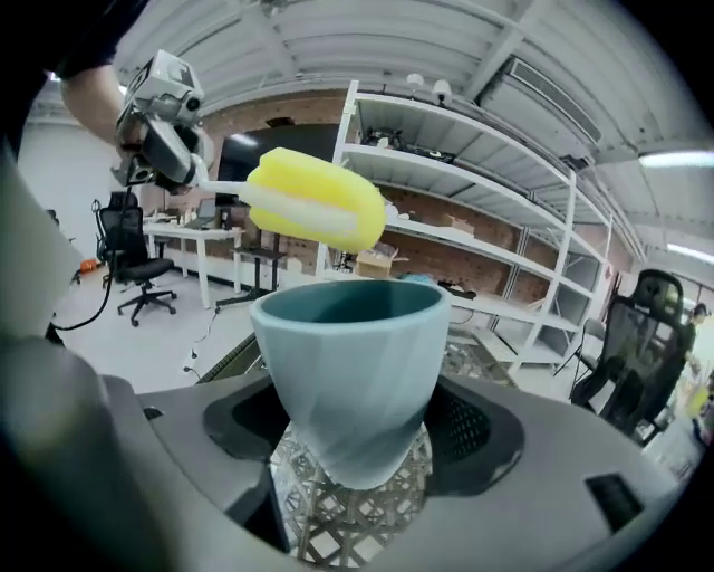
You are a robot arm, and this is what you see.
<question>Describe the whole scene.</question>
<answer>A blue-green cup sits between the gripper's jaws in the foreground, with a yellow sponge brush held just above it by another device on the left. Behind them is a bright room with white metal shelves against a brick wall, a white desk and black office chairs.</answer>
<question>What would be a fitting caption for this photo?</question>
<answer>A yellow sponge brush is held above a blue-green cup in a bright workshop.</answer>
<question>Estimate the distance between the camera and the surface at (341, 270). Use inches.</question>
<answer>46.0 inches</answer>
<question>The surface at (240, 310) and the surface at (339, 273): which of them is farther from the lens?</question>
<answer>the surface at (240, 310)</answer>
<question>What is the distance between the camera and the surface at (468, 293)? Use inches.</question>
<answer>45.1 inches</answer>
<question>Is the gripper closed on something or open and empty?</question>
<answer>It appears to be closed around the cup.</answer>
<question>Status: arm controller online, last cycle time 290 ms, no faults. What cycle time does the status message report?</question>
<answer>290 ms</answer>
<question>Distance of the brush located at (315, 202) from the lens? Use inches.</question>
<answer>2.8 inches</answer>
